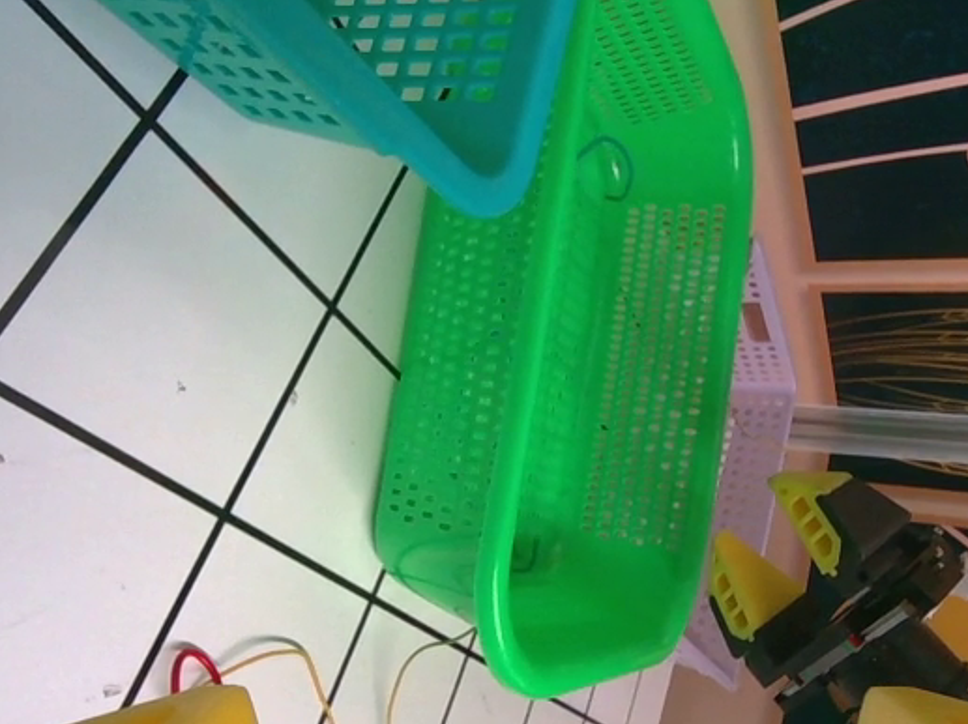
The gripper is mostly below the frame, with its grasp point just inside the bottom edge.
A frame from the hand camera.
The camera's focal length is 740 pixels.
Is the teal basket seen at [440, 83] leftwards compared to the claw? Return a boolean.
true
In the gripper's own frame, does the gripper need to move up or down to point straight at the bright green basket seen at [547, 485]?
down
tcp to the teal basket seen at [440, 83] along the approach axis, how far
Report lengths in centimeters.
approximately 22.6 centimeters
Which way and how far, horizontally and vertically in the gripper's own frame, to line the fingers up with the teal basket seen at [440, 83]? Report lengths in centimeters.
left: 4.1 centimeters; up: 7.3 centimeters
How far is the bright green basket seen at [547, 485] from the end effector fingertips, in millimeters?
approximately 403 millimeters
